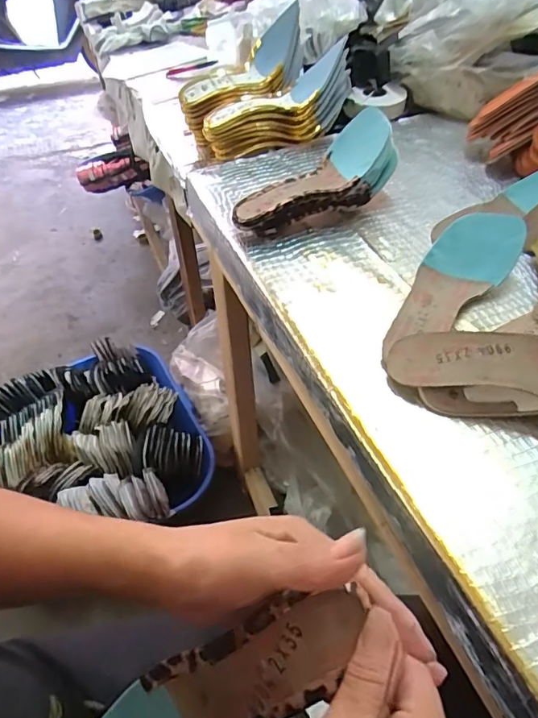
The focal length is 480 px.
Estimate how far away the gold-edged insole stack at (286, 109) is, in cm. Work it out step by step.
Edges: (212, 155), (349, 77)
True size ≈ 25.2 cm
Apparent size = √((349 - 212)² + (155 - 77)²) = 158 px
Distance from the camera = focal length × true size / apparent size = 480 × 25.2 / 158 = 76.6 cm
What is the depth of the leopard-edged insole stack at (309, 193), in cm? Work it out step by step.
Edges: (241, 229), (389, 120)
True size ≈ 23.2 cm
Apparent size = √((389 - 241)² + (229 - 120)²) = 184 px
Distance from the camera = focal length × true size / apparent size = 480 × 23.2 / 184 = 60.5 cm
